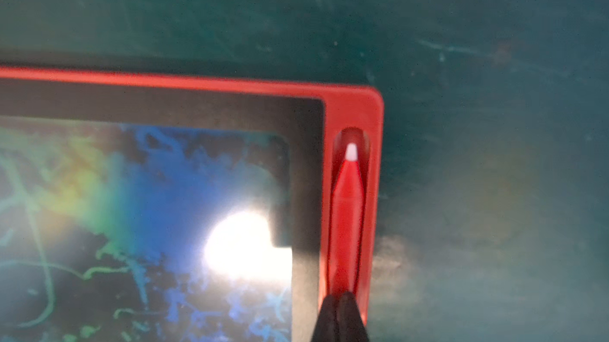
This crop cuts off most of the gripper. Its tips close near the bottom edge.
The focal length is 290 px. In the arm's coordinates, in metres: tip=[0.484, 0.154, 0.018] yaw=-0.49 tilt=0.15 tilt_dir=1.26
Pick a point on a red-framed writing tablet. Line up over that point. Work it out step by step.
Red-framed writing tablet: at (141, 79)
Spot straight below the gripper: (334, 305)
Error right in the picture ≈ -0.050 m
Error up in the picture ≈ 0.070 m
Picture right, in the arm's axes = (cos(yaw), sin(yaw)) = (cos(-0.49), sin(-0.49)) = (0.882, -0.471)
Picture up, in the arm's axes = (-sin(yaw), cos(yaw)) = (0.471, 0.882)
Move = error right × picture right + error up × picture up = -0.050 × (0.882, -0.471) + 0.070 × (0.471, 0.882) = (-0.011, 0.085) m
Target = tip + move = (0.484, 0.154) + (-0.011, 0.085) = (0.473, 0.239) m
Distance to move = √((-0.011)² + 0.085²) = 0.086 m
Lined up before moving (within 0.02 m)? 0.086 ≥ 0.02, so no
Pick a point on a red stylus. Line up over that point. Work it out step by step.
Red stylus: at (346, 220)
Spot straight below the gripper: (334, 305)
Error right in the picture ≈ 0.003 m
Error up in the picture ≈ 0.035 m
Picture right, in the arm's axes = (cos(yaw), sin(yaw)) = (cos(-0.49), sin(-0.49)) = (0.882, -0.471)
Picture up, in the arm's axes = (-sin(yaw), cos(yaw)) = (0.471, 0.882)
Move = error right × picture right + error up × picture up = 0.003 × (0.882, -0.471) + 0.035 × (0.471, 0.882) = (0.019, 0.029) m
Target = tip + move = (0.484, 0.154) + (0.019, 0.029) = (0.503, 0.183) m
Distance to move = √(0.019² + 0.029²) = 0.035 m
Lined up before moving (within 0.02 m)? 0.035 ≥ 0.02, so no
